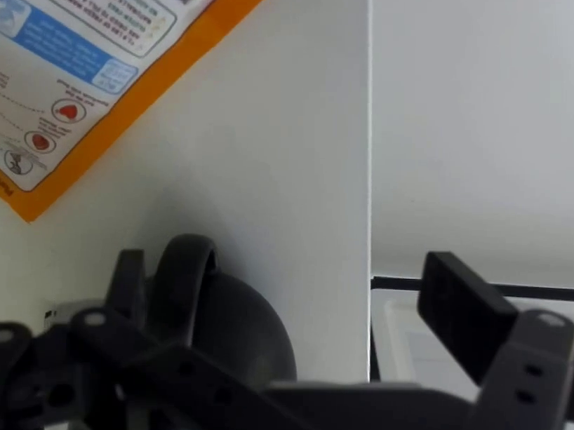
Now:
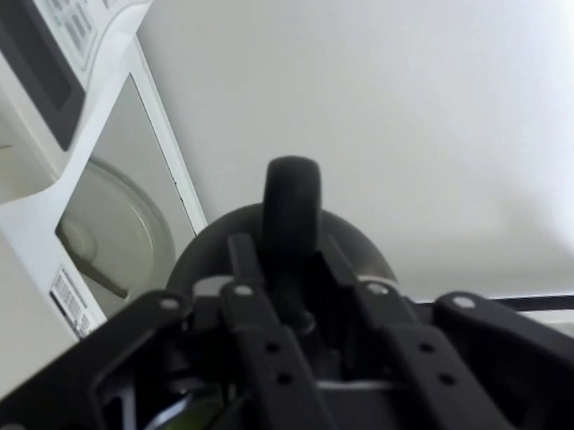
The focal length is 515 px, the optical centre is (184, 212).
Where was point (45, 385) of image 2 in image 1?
on the gripper
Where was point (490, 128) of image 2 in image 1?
out of view
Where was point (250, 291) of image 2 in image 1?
on the gripper
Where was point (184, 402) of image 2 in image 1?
on the gripper
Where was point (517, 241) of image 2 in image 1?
out of view
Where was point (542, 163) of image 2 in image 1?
out of view
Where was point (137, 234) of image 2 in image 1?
hidden
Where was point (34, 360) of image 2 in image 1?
[302, 179]
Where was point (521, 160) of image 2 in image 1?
out of view
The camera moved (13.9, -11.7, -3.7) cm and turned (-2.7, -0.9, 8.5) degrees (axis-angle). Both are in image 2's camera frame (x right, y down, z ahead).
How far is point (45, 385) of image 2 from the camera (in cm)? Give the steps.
Match in image 1: it moves with the camera, so can't triangulate
Depth ~ 9.3 cm
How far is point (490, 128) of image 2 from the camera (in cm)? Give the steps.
Match in image 1: out of view, so can't triangulate
Depth ~ 48.5 cm
